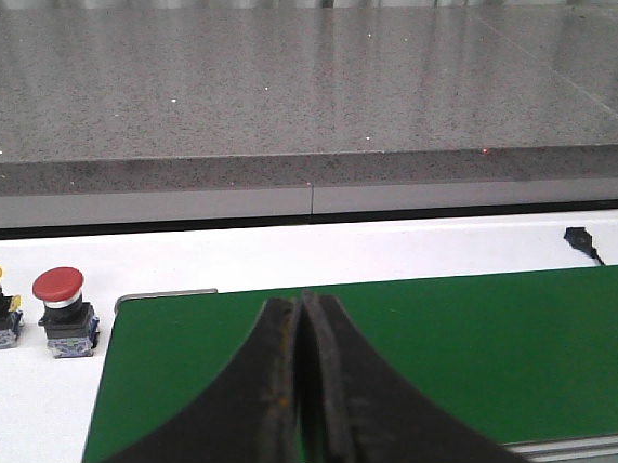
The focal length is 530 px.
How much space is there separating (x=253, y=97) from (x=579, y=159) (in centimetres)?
39.7

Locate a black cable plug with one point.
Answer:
[580, 237]

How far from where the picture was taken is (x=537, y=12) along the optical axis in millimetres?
1089

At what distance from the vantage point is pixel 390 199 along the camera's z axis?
0.625 m

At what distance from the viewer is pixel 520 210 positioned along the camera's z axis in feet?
2.146

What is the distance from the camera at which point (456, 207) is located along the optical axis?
2.110ft

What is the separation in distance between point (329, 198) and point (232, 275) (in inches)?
5.83

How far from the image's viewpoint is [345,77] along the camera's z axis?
2.487 feet

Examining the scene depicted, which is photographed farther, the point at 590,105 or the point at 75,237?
the point at 590,105

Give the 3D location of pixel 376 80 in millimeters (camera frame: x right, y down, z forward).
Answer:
(95, -214, 748)

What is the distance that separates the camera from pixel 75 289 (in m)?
0.426

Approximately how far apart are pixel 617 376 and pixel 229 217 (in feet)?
1.332

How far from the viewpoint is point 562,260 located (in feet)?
1.908

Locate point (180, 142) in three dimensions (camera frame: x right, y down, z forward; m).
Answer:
(-0.142, -0.099, 0.580)

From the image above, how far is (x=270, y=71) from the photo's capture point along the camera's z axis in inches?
30.44

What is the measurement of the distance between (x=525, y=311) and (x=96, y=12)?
0.976 metres

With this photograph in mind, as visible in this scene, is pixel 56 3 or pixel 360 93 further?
pixel 56 3

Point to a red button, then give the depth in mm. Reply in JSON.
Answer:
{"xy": [60, 286], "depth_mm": 424}

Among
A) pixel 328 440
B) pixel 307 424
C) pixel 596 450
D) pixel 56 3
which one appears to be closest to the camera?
pixel 328 440
